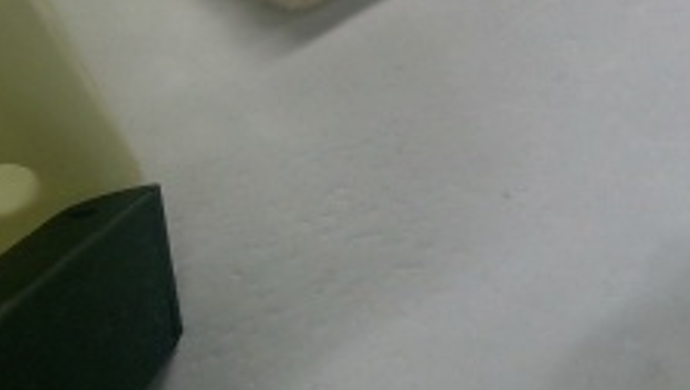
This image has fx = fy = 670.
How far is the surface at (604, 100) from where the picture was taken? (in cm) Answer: 11.1 cm
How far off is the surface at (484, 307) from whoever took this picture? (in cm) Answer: 9.7 cm
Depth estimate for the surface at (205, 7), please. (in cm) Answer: 12.9 cm
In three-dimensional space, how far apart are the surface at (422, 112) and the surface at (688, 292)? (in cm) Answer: 5.1 cm
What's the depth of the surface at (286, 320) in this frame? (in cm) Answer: 10.0 cm
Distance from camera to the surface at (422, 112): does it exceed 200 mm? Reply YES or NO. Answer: NO
